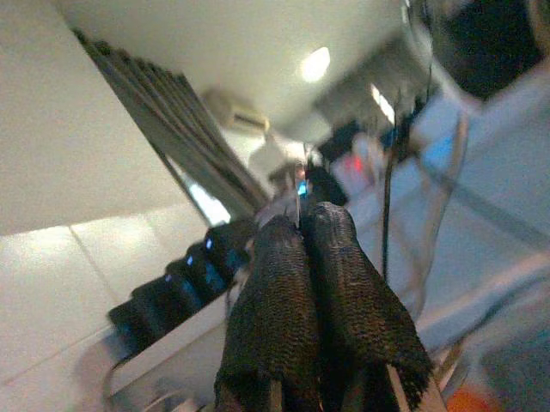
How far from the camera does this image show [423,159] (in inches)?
17.25

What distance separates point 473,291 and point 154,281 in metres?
0.563

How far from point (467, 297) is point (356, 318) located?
0.490m

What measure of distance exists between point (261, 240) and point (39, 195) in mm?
948

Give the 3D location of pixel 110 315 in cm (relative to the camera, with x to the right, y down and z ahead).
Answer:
(-34.6, 22.3, 71.7)

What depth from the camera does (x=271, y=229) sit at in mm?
83

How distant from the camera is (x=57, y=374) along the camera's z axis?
64.7cm

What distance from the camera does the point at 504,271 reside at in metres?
0.450

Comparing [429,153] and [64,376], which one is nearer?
[429,153]

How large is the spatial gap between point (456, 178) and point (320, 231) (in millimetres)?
430

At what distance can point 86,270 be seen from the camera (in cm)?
81.3

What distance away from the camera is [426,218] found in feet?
1.515

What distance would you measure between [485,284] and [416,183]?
167 mm

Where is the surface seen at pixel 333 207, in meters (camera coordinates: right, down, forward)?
(0.015, 0.000, 0.091)

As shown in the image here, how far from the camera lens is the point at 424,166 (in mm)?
437

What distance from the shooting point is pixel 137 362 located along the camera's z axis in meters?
0.653

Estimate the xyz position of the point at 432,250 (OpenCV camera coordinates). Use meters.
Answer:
(0.210, 0.057, 0.466)

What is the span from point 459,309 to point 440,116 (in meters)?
0.261

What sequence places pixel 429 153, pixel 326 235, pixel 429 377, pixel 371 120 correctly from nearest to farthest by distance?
pixel 429 377 < pixel 326 235 < pixel 429 153 < pixel 371 120

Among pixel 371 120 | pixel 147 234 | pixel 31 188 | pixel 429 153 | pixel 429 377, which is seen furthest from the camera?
pixel 147 234

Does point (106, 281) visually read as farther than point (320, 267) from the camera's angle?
Yes

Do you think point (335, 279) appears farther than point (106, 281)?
No

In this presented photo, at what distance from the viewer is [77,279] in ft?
2.577
